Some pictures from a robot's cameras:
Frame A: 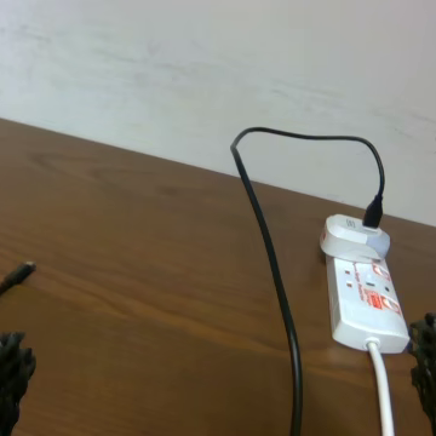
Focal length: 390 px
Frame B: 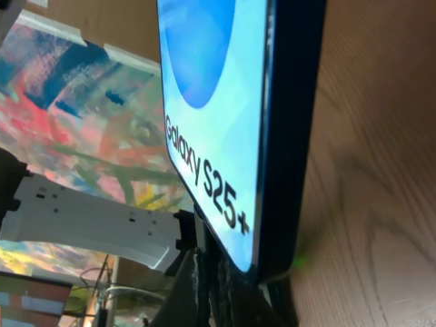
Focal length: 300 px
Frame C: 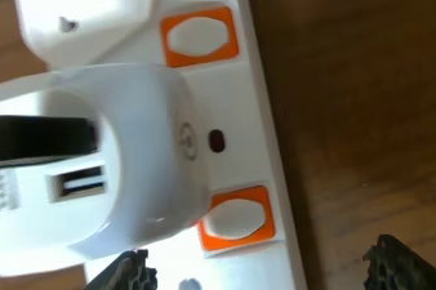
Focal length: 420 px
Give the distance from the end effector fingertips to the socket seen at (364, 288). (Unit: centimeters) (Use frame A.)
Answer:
32.5 cm.
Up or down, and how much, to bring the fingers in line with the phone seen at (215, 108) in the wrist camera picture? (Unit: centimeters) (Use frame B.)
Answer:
Up 5.6 cm.
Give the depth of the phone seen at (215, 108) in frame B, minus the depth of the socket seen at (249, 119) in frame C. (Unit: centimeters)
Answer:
-6.3 cm.
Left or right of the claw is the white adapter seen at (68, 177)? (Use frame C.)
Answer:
Left.
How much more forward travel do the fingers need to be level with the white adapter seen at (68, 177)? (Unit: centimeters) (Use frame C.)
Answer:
1.1 cm.
